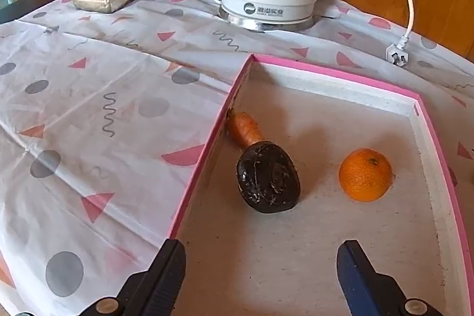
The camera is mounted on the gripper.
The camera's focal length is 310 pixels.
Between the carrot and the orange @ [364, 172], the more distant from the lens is the carrot.
